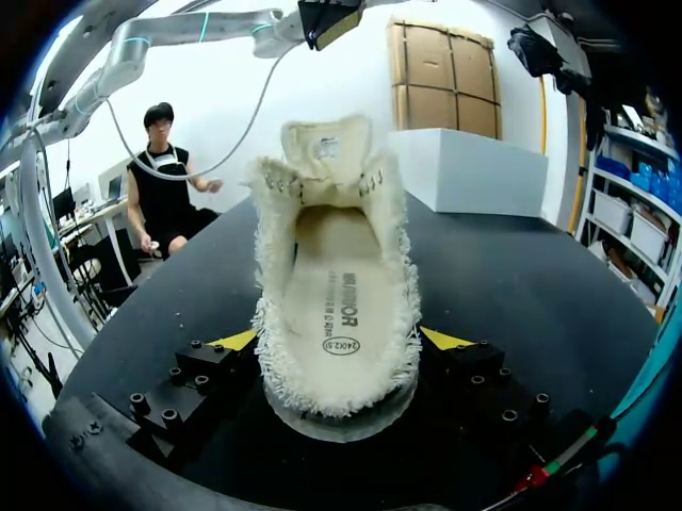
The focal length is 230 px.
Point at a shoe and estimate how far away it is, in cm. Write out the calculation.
Position in the image: (339, 346)
Opposite edges: (259, 284), (416, 275)
Size in pixels = √((416 - 259)² + (284 - 275)²) = 157 px
True size ≈ 7.2 cm
Depth = focal length · true size / size in pixels = 230 · 7.2 / 157 = 10.5 cm
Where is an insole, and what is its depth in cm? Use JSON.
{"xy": [339, 297], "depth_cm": 13.0}
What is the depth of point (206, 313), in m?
0.147
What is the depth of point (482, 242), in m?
0.250
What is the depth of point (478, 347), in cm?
7.3
